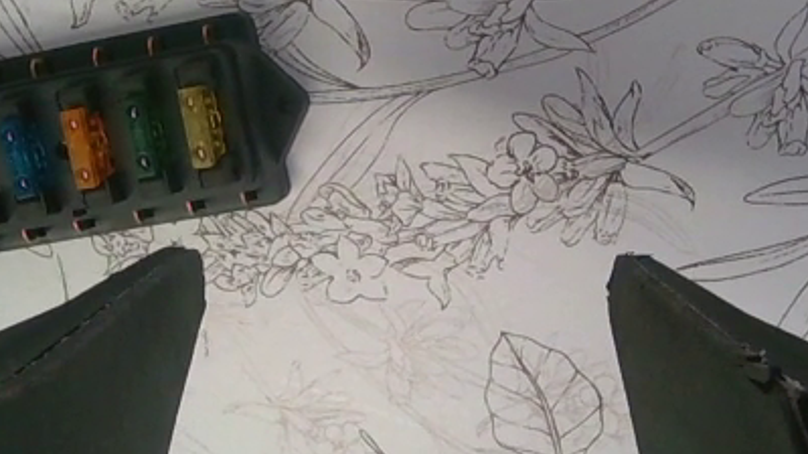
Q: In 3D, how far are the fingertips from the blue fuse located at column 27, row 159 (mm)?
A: That's about 101mm.
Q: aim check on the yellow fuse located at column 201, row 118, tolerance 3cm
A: no
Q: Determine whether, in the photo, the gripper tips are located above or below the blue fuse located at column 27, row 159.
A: In the photo, the gripper tips are below the blue fuse located at column 27, row 159.
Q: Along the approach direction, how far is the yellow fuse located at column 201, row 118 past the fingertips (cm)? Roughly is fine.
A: Roughly 5cm.
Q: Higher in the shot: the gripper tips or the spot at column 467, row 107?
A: In the shot, the spot at column 467, row 107 appears higher than the gripper tips.
